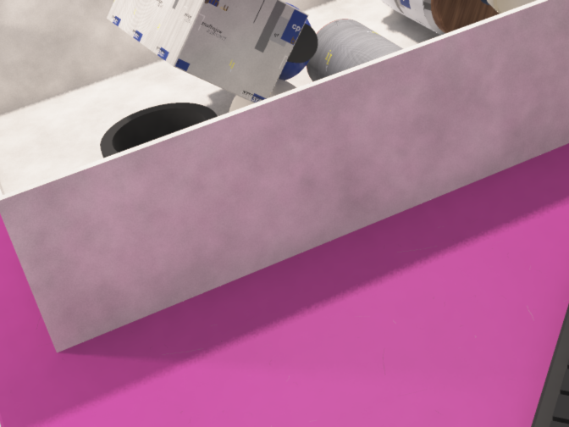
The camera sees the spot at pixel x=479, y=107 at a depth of 655 millimetres.
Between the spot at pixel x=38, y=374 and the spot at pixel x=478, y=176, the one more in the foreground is the spot at pixel x=38, y=374.
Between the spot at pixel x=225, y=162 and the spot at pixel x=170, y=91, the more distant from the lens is the spot at pixel x=170, y=91.
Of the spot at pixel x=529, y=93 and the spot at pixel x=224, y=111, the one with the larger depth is the spot at pixel x=224, y=111.
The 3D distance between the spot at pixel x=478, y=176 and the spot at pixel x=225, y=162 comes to 204 millimetres.
